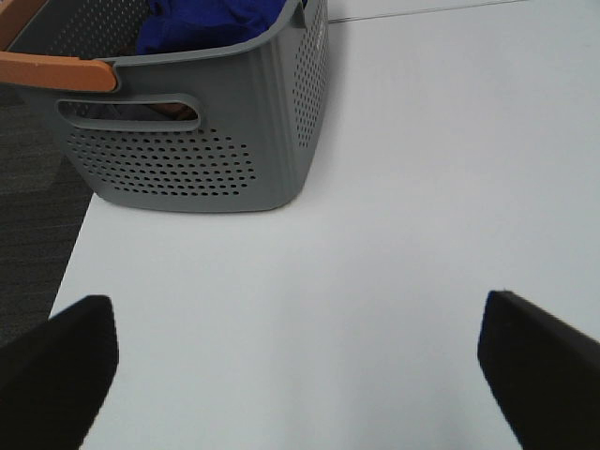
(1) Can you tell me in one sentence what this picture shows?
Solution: A grey perforated plastic basket with dark blue fabric and an orange item in it sits at the edge of a white surface, with two dark gripper fingers visible in the lower corners.
(2) Determine whether pixel (x=467, y=50) or pixel (x=565, y=270) is closer to the camera.
Solution: Pixel (x=565, y=270) is closest.
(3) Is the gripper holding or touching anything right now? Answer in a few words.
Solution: No, it appears empty.
(4) What's the distance to pixel (x=588, y=267) from the camera position in centimetres?
Solution: Around 39.2cm.
(5) how far away is pixel (x=343, y=218) from the camera in this shot
Give it in centimetres.
Solution: Its depth is about 45.4cm.
(6) Tell me if the blue towel near (x=211, y=21) is beyond 40cm from the camera.
Solution: yes
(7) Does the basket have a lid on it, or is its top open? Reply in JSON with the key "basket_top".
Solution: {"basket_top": "open"}
